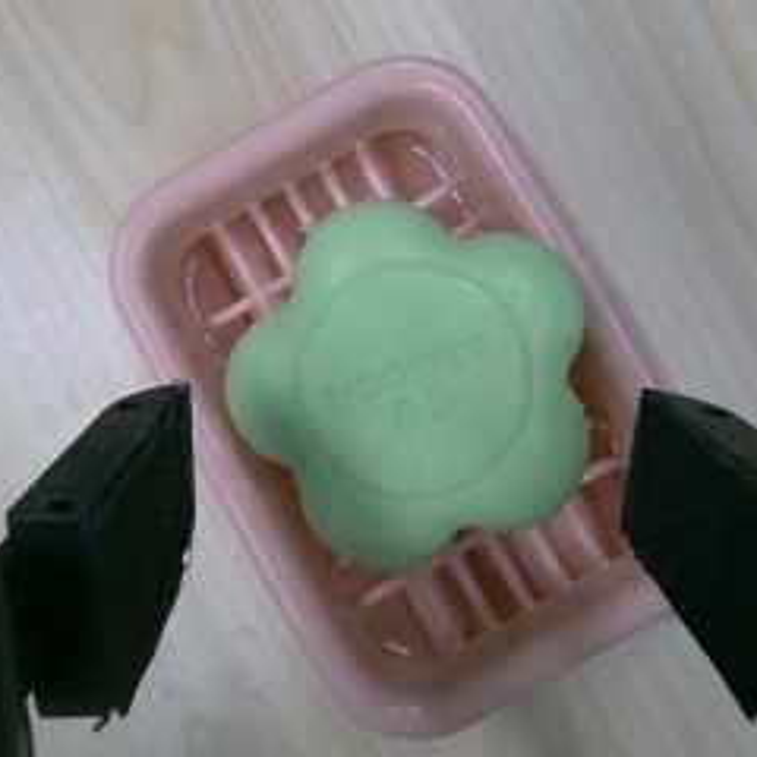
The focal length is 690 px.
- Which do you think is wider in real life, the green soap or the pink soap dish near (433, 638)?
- The pink soap dish
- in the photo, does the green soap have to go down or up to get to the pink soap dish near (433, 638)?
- Down
